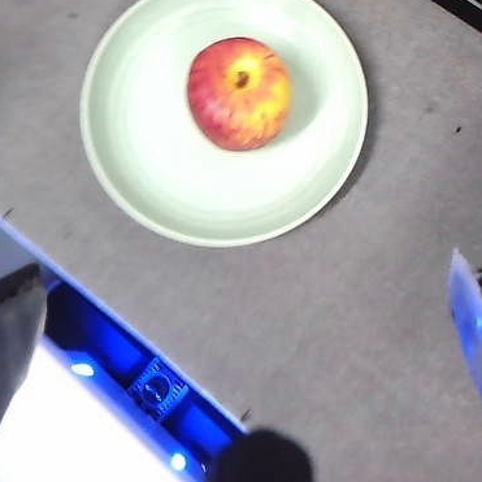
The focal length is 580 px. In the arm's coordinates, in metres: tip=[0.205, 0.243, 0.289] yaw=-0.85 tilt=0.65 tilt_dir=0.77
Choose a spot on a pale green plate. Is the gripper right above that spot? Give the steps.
Pale green plate: at (195, 192)
Spot straight below the gripper: (260, 315)
Gap right in the image ~ -0.047 m
Gap up in the image ~ 0.084 m
Image right, in the arm's axes = (cos(yaw), sin(yaw)) = (cos(-0.85), sin(-0.85)) = (0.660, -0.751)
Image up, in the arm's axes = (-sin(yaw), cos(yaw)) = (0.751, 0.660)
Move = gap right * image right + gap up * image up = -0.047 * (0.660, -0.751) + 0.084 * (0.751, 0.660) = (0.032, 0.091) m
Target = tip + move = (0.205, 0.243) + (0.032, 0.091) = (0.237, 0.334) m
Distance to move = sqrt(0.032**2 + 0.091**2) = 0.096 m
Lined up (within 0.02 m)? 0.096 >= 0.02, so no
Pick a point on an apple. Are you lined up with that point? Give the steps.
Apple: at (238, 78)
Spot straight below the gripper: (260, 315)
Gap right in the image ~ -0.015 m
Gap up in the image ~ 0.140 m
Image right, in the arm's axes = (cos(yaw), sin(yaw)) = (cos(-0.85), sin(-0.85)) = (0.660, -0.751)
Image up, in the arm's axes = (-sin(yaw), cos(yaw)) = (0.751, 0.660)
Move = gap right * image right + gap up * image up = -0.015 * (0.660, -0.751) + 0.140 * (0.751, 0.660) = (0.095, 0.104) m
Target = tip + move = (0.205, 0.243) + (0.095, 0.104) = (0.300, 0.347) m
Distance to move = sqrt(0.095**2 + 0.104**2) = 0.141 m
Lined up (within 0.02 m)? 0.141 >= 0.02, so no
